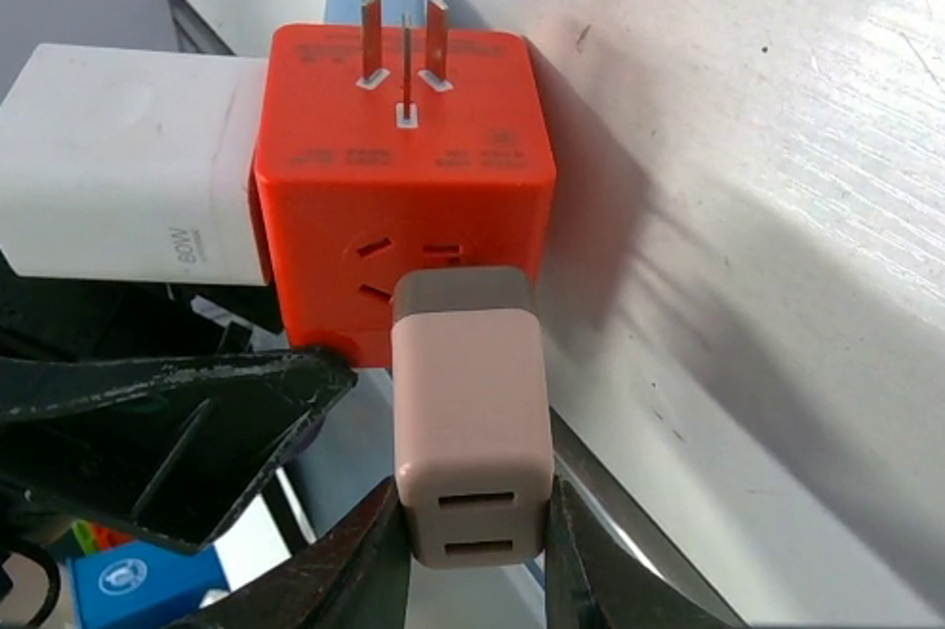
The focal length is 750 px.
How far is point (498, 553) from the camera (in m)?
0.10
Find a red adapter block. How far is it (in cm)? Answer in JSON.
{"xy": [399, 168], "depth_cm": 14.6}
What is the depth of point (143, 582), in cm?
263.0
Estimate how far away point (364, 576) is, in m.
0.09
